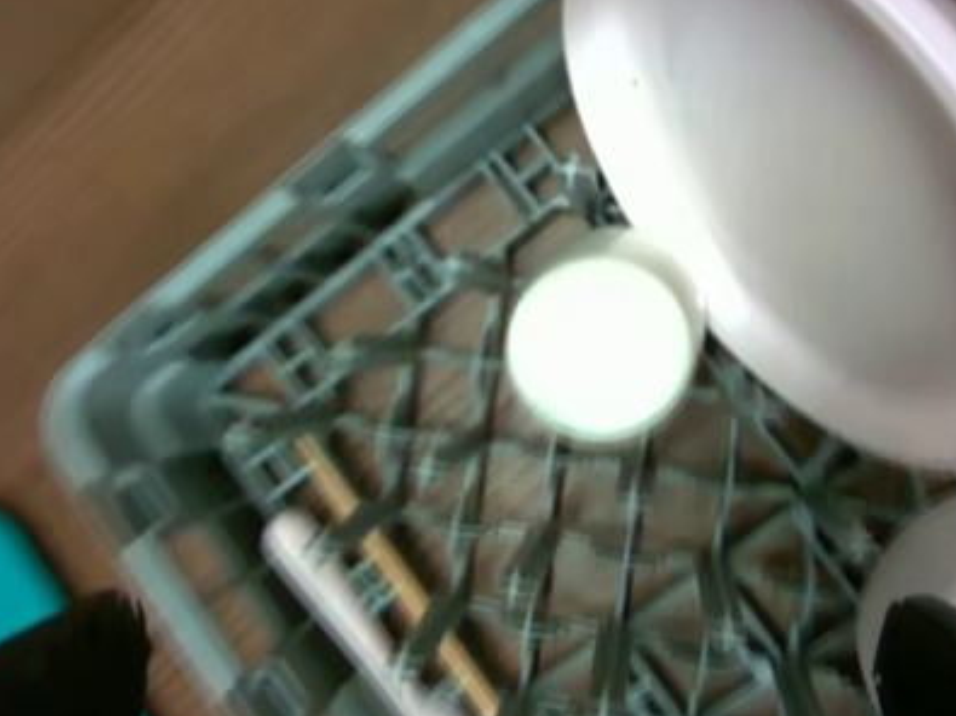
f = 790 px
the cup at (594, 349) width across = 6.6 centimetres
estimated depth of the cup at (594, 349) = 24.2 centimetres
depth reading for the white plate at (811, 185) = 23.8 centimetres
